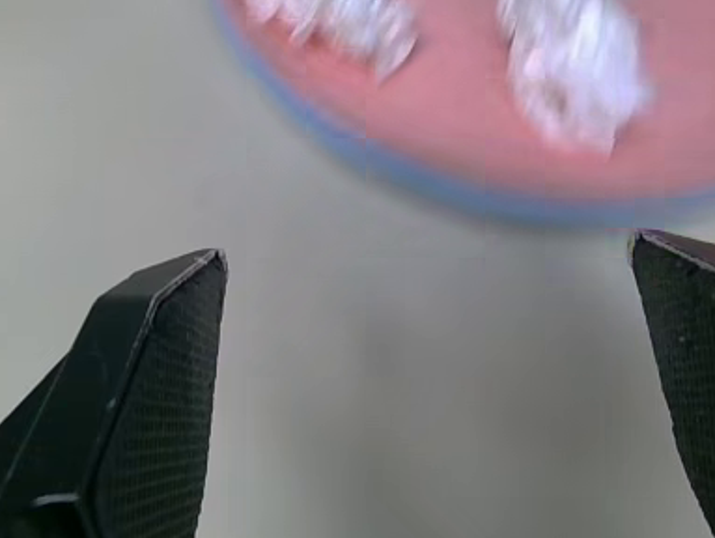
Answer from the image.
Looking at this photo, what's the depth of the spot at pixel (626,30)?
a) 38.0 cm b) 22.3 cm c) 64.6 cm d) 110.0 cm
b)

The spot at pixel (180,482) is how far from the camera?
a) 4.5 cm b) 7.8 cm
b)

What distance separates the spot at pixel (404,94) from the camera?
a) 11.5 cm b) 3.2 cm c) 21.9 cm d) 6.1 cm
c)

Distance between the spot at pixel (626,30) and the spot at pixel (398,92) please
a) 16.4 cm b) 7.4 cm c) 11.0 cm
b)

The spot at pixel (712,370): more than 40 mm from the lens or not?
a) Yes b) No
a)

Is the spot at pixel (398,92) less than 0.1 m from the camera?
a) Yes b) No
b)

